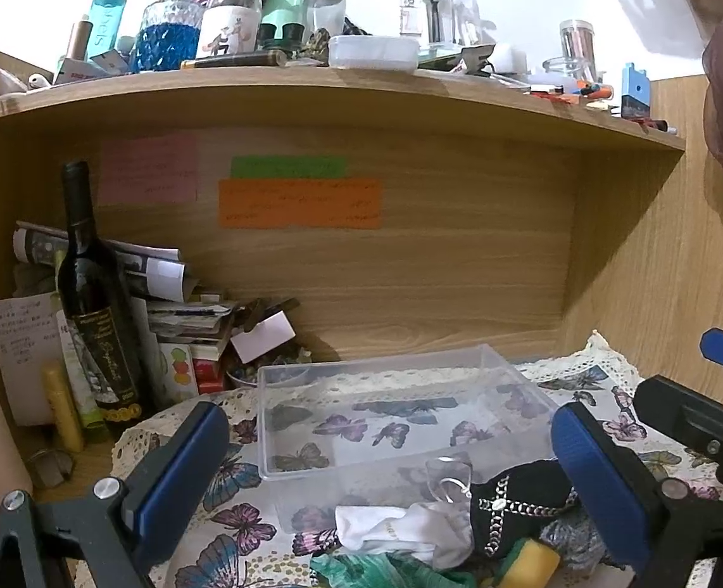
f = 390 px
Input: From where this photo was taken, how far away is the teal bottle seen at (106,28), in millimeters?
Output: approximately 272 millimeters
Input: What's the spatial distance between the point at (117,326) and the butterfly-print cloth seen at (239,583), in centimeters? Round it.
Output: approximately 24 centimeters
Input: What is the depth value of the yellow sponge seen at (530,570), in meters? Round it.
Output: approximately 0.17 meters
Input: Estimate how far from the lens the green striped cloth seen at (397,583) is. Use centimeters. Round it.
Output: approximately 19 centimeters
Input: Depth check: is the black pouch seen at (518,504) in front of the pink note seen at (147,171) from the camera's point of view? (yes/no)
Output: yes
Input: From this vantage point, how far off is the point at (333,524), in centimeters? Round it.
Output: approximately 27 centimeters
